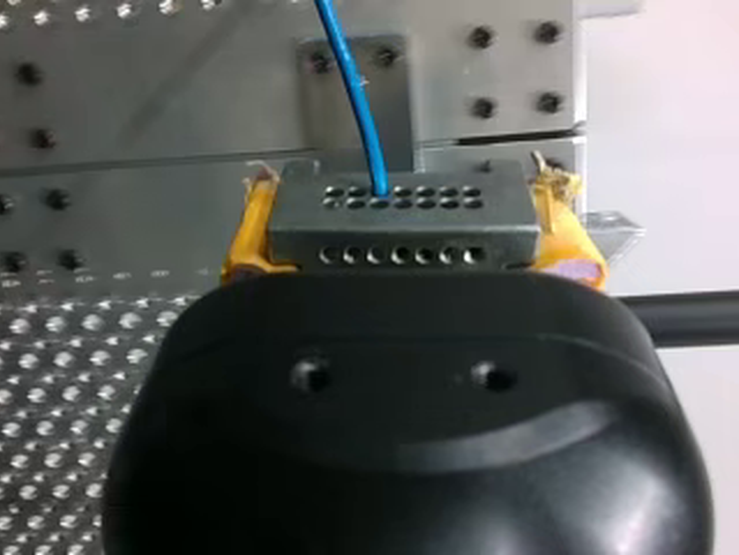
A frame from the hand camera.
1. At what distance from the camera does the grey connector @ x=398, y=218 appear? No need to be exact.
12 centimetres.
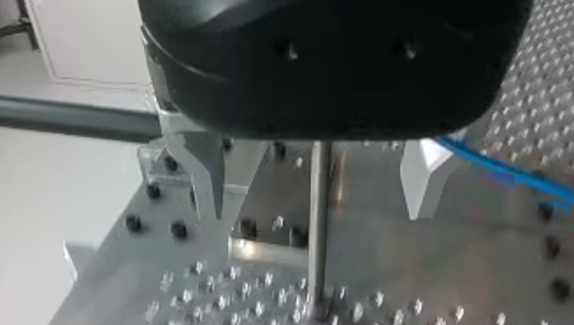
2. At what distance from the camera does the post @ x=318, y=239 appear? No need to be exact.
24 centimetres.
